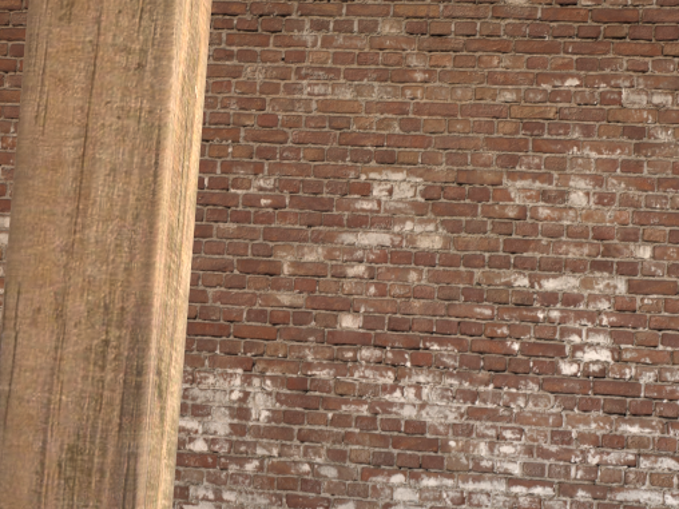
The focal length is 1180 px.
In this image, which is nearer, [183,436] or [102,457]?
[102,457]

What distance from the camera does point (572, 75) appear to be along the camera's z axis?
476cm

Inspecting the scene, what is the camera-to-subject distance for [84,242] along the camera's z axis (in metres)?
2.12

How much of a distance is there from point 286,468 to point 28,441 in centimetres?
264

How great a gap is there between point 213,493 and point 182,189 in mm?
2620

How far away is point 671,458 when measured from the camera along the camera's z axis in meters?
4.53

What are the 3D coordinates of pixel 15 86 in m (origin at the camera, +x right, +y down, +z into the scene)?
(-1.37, -0.71, 4.95)

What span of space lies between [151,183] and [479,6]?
2978 mm

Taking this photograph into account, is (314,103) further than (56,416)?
Yes

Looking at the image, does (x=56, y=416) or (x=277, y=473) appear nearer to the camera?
(x=56, y=416)

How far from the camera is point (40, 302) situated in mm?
2112

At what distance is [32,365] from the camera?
2099 millimetres

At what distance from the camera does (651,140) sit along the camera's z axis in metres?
4.71

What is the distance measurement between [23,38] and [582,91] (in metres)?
2.31

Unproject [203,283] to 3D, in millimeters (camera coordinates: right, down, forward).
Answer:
(-551, 120, 4768)

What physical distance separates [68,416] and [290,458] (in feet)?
8.66

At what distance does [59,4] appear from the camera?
2186 millimetres

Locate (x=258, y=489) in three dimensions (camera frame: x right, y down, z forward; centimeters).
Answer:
(-32, 94, 464)

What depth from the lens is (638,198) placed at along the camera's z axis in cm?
468

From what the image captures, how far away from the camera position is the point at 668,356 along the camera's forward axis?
15.0ft

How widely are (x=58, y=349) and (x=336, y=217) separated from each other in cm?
273
